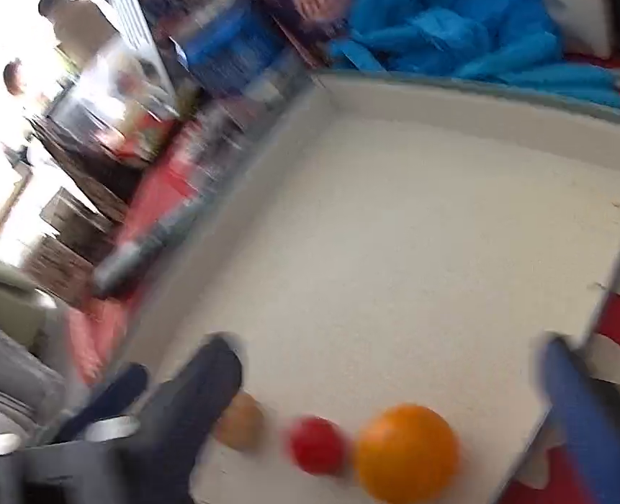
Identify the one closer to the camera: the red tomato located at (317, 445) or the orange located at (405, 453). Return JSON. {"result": "orange"}
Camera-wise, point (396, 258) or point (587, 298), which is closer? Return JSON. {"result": "point (587, 298)"}
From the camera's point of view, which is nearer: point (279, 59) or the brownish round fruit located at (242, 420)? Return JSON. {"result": "brownish round fruit located at (242, 420)"}
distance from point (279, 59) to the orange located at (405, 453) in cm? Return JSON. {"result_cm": 22.9}
